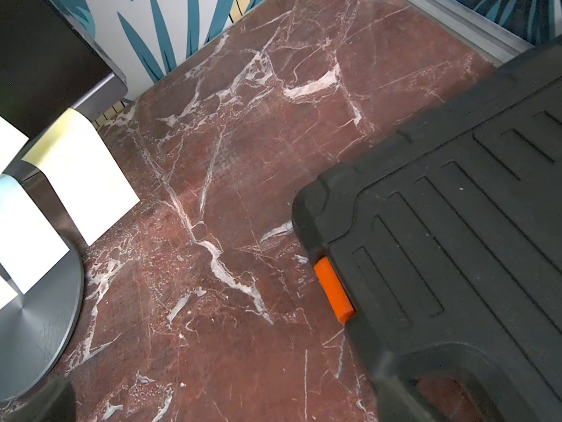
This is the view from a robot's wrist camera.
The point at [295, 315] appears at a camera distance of 11 in.
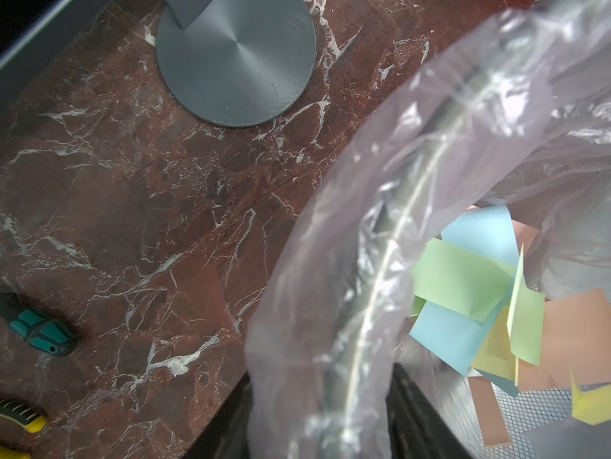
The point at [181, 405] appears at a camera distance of 12 in.
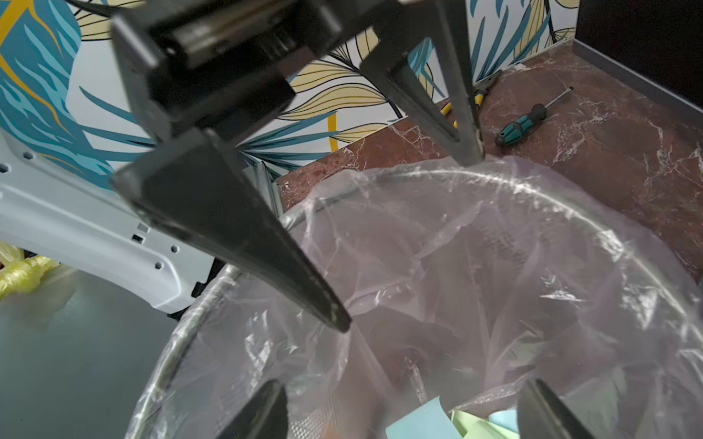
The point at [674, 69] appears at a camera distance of 10 in.
